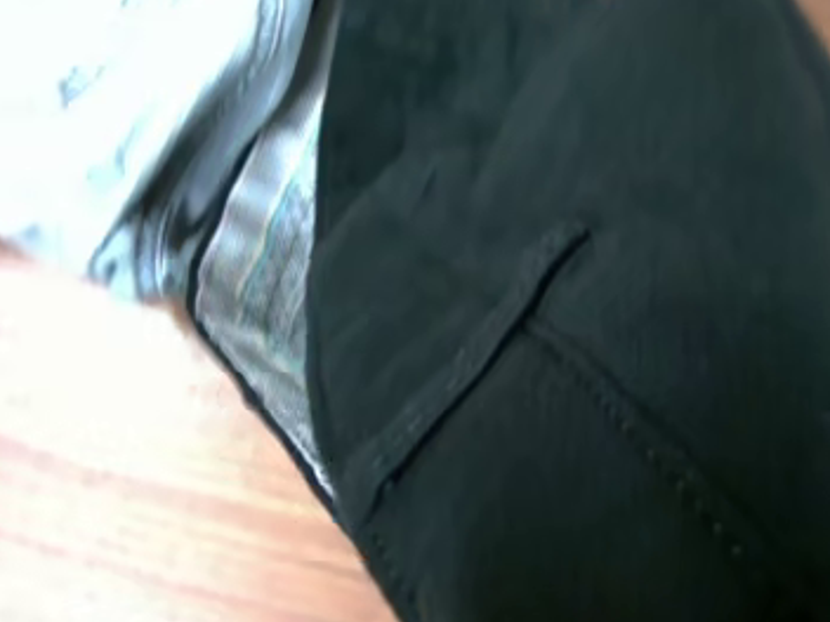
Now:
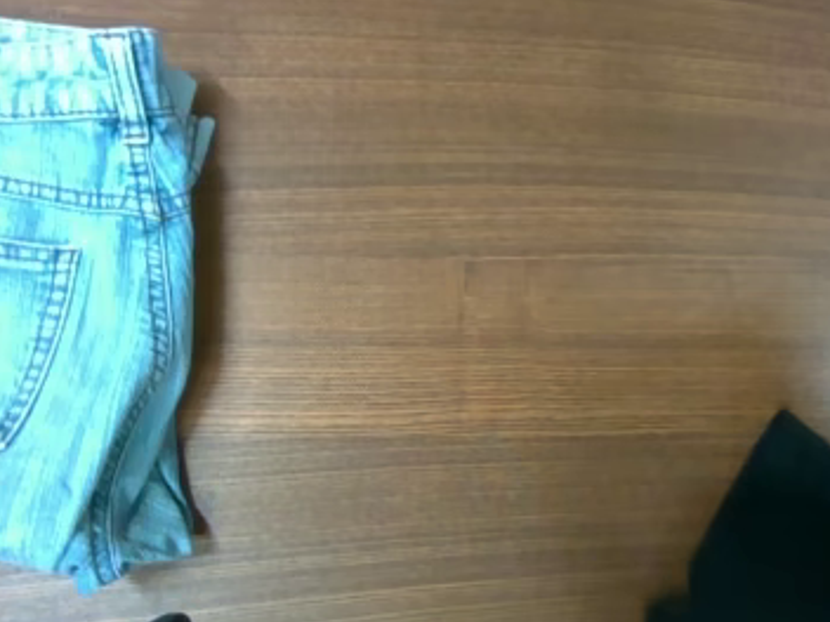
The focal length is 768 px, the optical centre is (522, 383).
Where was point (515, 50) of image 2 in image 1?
out of view
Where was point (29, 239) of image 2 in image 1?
out of view
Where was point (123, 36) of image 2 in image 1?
out of view
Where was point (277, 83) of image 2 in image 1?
out of view
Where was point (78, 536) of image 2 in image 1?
[125, 228]
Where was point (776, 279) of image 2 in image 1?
out of view
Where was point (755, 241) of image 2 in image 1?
out of view
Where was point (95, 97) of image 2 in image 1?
out of view
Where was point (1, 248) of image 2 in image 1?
out of view
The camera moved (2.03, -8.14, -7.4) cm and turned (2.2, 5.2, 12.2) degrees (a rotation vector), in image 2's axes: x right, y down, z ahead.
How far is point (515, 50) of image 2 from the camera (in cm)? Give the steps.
Match in image 1: out of view, so can't triangulate
Estimated depth ≈ 47.2 cm
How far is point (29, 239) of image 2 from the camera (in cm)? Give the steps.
Match in image 1: out of view, so can't triangulate
Estimated depth ≈ 37.7 cm
